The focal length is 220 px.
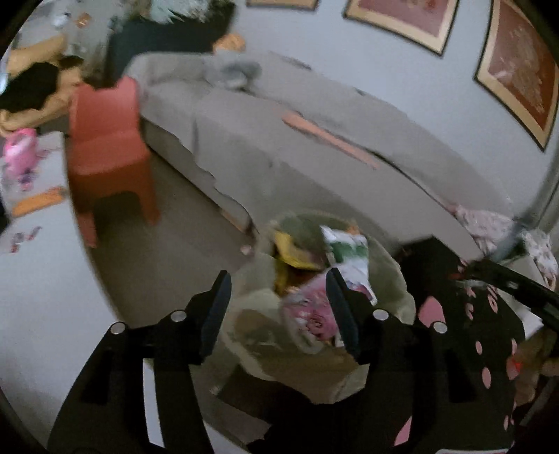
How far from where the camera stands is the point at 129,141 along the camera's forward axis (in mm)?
649

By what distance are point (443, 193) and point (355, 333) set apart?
1122 millimetres

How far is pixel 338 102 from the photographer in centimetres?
99.4

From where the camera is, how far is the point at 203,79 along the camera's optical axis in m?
1.185

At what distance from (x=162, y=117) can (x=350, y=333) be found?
1146 mm

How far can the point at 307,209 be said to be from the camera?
24.71 inches

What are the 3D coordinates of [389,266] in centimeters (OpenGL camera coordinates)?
(16.5, -6.4, -28.1)

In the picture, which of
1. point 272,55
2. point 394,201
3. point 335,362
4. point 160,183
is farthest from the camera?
point 272,55

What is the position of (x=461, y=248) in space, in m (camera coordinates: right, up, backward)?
(0.663, -0.092, -0.558)

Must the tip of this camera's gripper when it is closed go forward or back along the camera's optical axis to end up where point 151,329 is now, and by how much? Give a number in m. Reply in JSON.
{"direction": "back", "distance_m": 0.060}

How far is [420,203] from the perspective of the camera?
692mm

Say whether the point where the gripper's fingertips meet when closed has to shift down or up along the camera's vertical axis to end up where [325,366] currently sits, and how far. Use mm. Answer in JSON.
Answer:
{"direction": "down", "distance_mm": 95}

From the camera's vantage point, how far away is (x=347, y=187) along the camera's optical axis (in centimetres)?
60.6

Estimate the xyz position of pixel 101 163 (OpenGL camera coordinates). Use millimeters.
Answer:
(-596, 201, -521)

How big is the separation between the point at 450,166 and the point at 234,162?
1023 millimetres

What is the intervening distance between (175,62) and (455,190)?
6.020 feet

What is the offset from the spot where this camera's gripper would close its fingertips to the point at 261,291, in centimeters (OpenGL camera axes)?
(-1.4, -2.8, -5.9)

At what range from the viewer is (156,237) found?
2.492ft

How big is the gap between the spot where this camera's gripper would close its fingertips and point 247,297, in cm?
8.0

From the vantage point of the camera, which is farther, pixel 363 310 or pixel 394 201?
pixel 394 201

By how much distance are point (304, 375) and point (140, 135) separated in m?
0.947

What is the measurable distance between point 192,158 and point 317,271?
0.811 m

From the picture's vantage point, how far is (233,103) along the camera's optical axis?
0.880 meters

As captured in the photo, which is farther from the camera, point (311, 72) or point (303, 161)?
point (311, 72)

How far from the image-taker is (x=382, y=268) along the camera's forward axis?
0.952 feet

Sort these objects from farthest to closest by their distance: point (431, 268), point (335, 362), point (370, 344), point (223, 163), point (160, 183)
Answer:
1. point (160, 183)
2. point (223, 163)
3. point (431, 268)
4. point (335, 362)
5. point (370, 344)
